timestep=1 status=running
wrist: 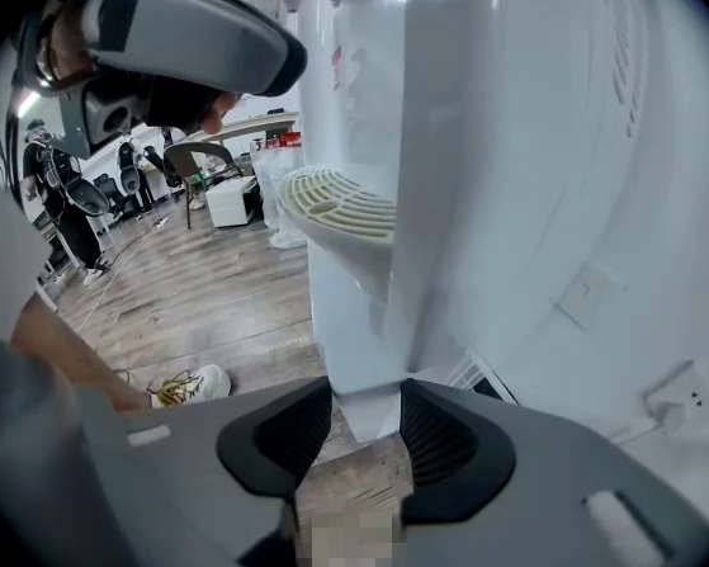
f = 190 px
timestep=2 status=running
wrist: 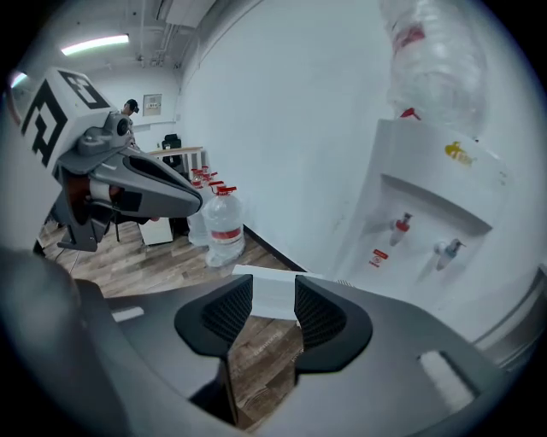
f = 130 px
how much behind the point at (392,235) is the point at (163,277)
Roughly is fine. approximately 17 in
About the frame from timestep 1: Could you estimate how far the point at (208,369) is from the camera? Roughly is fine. approximately 17 in
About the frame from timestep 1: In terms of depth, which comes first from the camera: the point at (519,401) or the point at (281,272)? the point at (519,401)
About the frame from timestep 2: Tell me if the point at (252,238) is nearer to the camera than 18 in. no
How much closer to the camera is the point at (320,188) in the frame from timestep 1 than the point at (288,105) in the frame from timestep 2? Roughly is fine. 15 in
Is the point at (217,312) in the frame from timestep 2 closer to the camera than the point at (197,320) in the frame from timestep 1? yes
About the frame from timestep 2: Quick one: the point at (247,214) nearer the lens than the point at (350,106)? no
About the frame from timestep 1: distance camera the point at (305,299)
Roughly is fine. approximately 26 in
